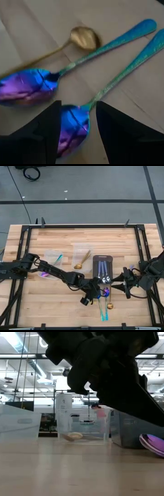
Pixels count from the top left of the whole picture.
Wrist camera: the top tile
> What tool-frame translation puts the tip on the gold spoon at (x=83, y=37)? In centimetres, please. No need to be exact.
I'd say 1 centimeter right, 5 centimeters up and 9 centimeters forward.
